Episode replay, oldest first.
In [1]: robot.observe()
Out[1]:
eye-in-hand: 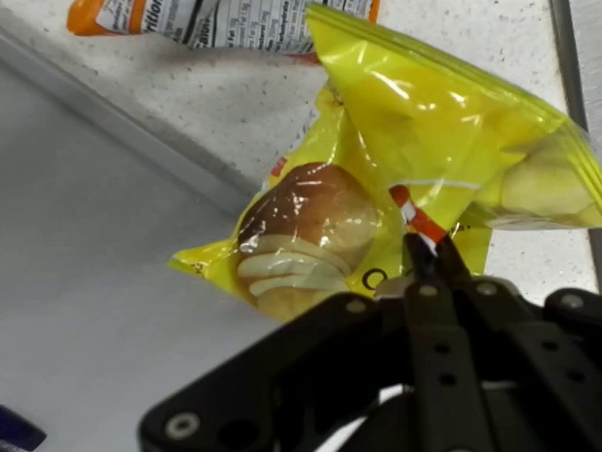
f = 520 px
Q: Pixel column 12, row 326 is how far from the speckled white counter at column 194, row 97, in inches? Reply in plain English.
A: The real-world distance between the speckled white counter at column 194, row 97 and pixel column 12, row 326 is approximately 7.3 inches.
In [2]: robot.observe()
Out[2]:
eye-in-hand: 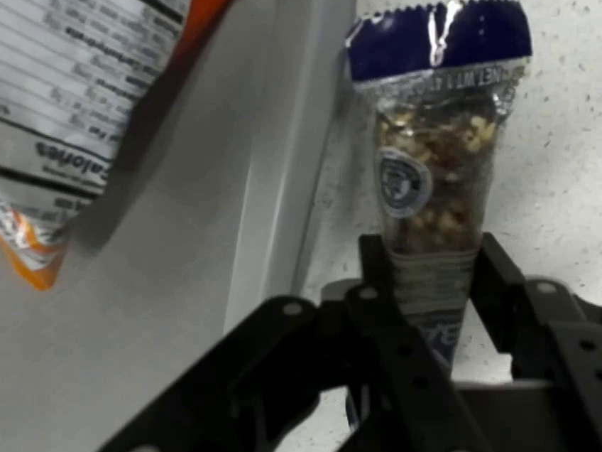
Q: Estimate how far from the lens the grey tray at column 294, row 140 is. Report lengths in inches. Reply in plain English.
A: The z-distance from the camera to the grey tray at column 294, row 140 is 6.1 inches.
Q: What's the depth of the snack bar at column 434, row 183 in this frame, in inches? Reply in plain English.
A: The picture puts the snack bar at column 434, row 183 at a depth of 5.2 inches.
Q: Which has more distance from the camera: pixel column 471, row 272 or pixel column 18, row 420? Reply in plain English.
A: As for pixel column 18, row 420 and pixel column 471, row 272, the farther away is pixel column 18, row 420.
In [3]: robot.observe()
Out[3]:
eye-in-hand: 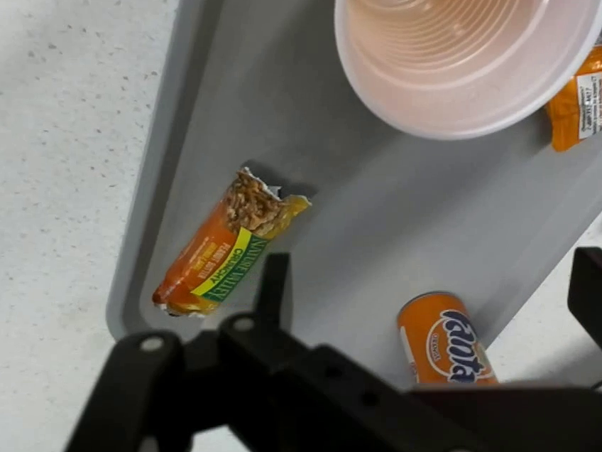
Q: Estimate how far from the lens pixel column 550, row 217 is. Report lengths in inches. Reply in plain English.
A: The camera is separated from pixel column 550, row 217 by 14.7 inches.
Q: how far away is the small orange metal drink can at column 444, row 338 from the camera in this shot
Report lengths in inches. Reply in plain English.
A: From the viewpoint of this photo, the small orange metal drink can at column 444, row 338 is 14.6 inches away.
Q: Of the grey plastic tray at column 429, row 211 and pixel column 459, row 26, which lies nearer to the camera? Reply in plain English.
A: Weighing the grey plastic tray at column 429, row 211 against pixel column 459, row 26 for camera distance, the nearer is pixel column 459, row 26.
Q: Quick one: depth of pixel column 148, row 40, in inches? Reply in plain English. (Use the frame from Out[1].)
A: Measured from the camera, pixel column 148, row 40 is 9.1 inches away.
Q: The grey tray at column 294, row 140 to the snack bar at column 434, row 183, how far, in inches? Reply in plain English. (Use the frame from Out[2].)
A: Measured point to point, the grey tray at column 294, row 140 and the snack bar at column 434, row 183 are 1.8 inches apart.
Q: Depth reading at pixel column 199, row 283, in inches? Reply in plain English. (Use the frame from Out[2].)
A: The depth of pixel column 199, row 283 is 7.7 inches.
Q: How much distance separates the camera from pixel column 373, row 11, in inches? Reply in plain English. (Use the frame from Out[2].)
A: The distance between the lens and pixel column 373, row 11 is 6.0 inches.
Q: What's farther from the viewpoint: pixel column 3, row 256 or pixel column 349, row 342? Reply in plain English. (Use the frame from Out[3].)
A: Given pixel column 3, row 256 and pixel column 349, row 342, the farther one from the lens is pixel column 349, row 342.
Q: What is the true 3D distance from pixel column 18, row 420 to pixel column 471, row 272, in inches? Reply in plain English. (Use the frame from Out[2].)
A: The actual distance between pixel column 18, row 420 and pixel column 471, row 272 is close to 7.6 inches.
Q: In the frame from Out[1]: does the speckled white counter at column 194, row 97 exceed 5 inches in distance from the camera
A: yes
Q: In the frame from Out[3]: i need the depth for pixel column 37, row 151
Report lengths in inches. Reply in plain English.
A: The camera sees pixel column 37, row 151 at a depth of 12.5 inches.
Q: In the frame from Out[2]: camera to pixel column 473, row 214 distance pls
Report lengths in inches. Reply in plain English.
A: The camera sees pixel column 473, row 214 at a depth of 5.5 inches.
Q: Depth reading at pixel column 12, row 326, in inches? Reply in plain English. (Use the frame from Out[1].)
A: The camera sees pixel column 12, row 326 at a depth of 12.6 inches.
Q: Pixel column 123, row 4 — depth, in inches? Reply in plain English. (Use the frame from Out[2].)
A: The picture puts pixel column 123, row 4 at a depth of 4.5 inches.
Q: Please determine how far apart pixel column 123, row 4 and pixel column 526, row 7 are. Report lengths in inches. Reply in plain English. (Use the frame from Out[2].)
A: The distance of pixel column 123, row 4 from pixel column 526, row 7 is about 4.6 inches.
